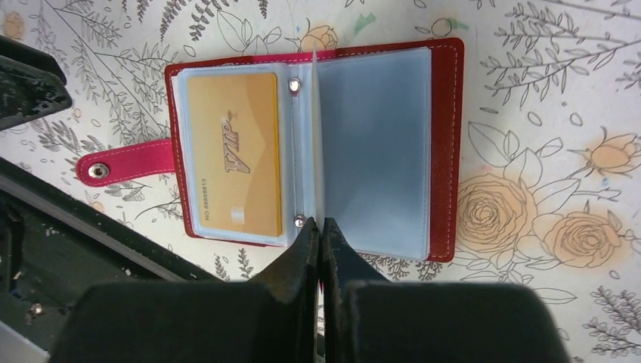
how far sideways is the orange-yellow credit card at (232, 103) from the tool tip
45 millimeters to the left
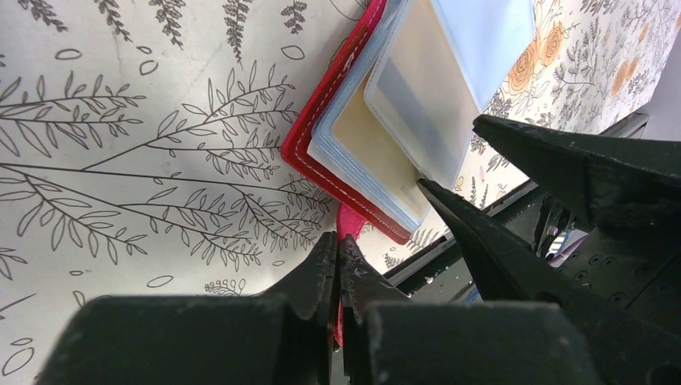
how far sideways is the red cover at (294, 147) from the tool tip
15 millimeters to the left
